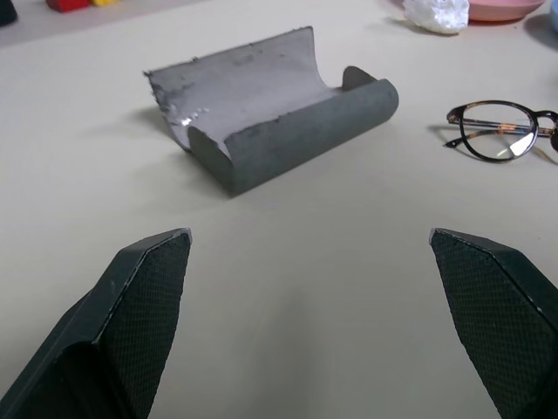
- how far is it pixel 184,215 to pixel 343,88
[1] 0.10 m
[2] 0.30 m
[3] 0.18 m
- 3
- How much distance separates the camera from pixel 154,72?
[1] 0.24 m
[2] 0.46 m
[3] 0.12 m
- 1
- Is pixel 100,304 out past 0.036 m from the camera?
[1] Yes
[2] No
- 1
- Which object has the greater depth, pixel 184,215 or pixel 144,142?
[1] pixel 184,215
[2] pixel 144,142
- 2
- Ranking pixel 343,88 and pixel 283,142 by distance from the camera, which comes out farther?
[1] pixel 283,142
[2] pixel 343,88
- 2
- What's the depth of pixel 302,355 in this frame?
[1] 0.61 m
[2] 0.13 m
[3] 0.28 m
[4] 0.06 m
- 2
